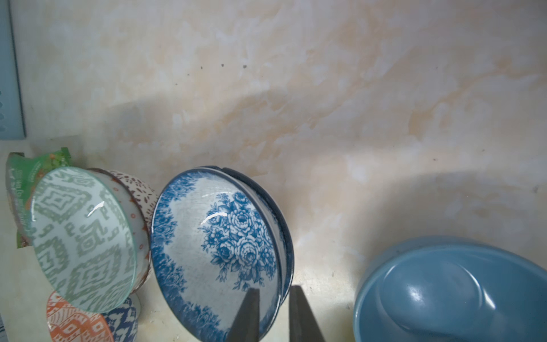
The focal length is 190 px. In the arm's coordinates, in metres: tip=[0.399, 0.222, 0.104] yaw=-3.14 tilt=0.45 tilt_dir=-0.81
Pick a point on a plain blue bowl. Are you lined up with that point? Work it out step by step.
Plain blue bowl: at (445, 289)
Spot straight below the gripper: (279, 272)
Gap right in the picture ~ 0.110 m
Gap up in the picture ~ -0.033 m
Picture right, in the arm's axes = (cos(yaw), sin(yaw)) = (cos(-3.14), sin(-3.14)) = (-1.000, -0.002)
Picture up, in the arm's axes = (-sin(yaw), cos(yaw)) = (0.002, -1.000)
Move = gap right * picture right + gap up * picture up = 0.110 * (-1.000, -0.002) + (-0.033) * (0.002, -1.000) = (-0.110, 0.033) m
Target = tip + move = (0.399, 0.222) + (-0.110, 0.033) = (0.289, 0.255) m
Length of the move = sqrt((-0.110)**2 + 0.033**2) = 0.115 m
Lined up (within 0.02 m)? 0.115 >= 0.02, so no
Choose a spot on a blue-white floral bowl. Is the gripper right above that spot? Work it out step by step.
Blue-white floral bowl: at (217, 241)
Spot straight below the gripper: (279, 272)
Gap right in the picture ~ -0.072 m
Gap up in the picture ~ -0.014 m, ignoring height (the point only appears above the landing spot because of the viewpoint)
Picture right, in the arm's axes = (cos(yaw), sin(yaw)) = (cos(-3.14), sin(-3.14)) = (-1.000, -0.002)
Picture up, in the arm's axes = (-sin(yaw), cos(yaw)) = (0.002, -1.000)
Move = gap right * picture right + gap up * picture up = -0.072 * (-1.000, -0.002) + (-0.014) * (0.002, -1.000) = (0.072, 0.014) m
Target = tip + move = (0.399, 0.222) + (0.072, 0.014) = (0.471, 0.236) m
Length of the move = sqrt(0.072**2 + 0.014**2) = 0.073 m
Lined up (within 0.02 m)? 0.073 >= 0.02, so no
